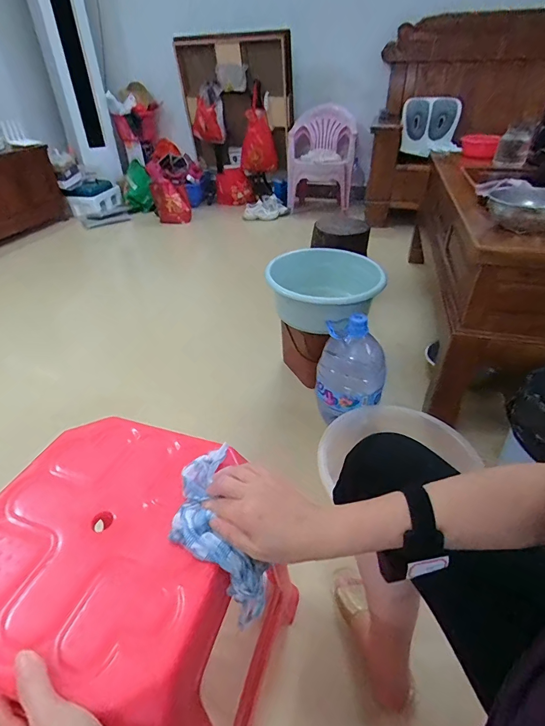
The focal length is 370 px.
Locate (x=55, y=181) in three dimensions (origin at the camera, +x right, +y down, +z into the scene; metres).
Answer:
(-1.341, -1.127, 2.315)

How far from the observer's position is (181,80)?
89.68 inches

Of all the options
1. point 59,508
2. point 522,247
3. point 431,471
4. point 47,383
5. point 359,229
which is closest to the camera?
point 59,508

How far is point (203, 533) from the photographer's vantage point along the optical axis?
14.75 inches

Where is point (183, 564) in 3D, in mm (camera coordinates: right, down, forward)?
(-87, 197, 366)

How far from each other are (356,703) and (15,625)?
23.21 inches

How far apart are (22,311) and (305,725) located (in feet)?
8.430

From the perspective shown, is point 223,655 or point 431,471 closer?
point 431,471

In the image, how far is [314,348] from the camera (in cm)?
113.9

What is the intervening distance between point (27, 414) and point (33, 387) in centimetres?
18.1

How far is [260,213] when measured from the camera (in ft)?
8.177

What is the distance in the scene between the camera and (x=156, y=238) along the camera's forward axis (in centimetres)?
254.2

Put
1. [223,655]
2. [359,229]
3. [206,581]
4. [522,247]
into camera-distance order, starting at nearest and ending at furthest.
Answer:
[206,581] → [223,655] → [522,247] → [359,229]

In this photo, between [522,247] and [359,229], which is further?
[359,229]

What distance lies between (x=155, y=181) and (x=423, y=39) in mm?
1611

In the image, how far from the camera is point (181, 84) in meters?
2.289

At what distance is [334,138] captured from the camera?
2.268m

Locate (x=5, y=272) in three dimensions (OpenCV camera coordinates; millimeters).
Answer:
(-1589, -541, 2231)

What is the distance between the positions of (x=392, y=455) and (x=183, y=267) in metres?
2.437

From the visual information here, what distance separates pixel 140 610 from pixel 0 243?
2539 millimetres

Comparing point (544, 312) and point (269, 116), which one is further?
point (269, 116)

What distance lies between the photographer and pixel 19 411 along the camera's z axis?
7.967 ft

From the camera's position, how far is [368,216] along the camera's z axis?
2.691 m
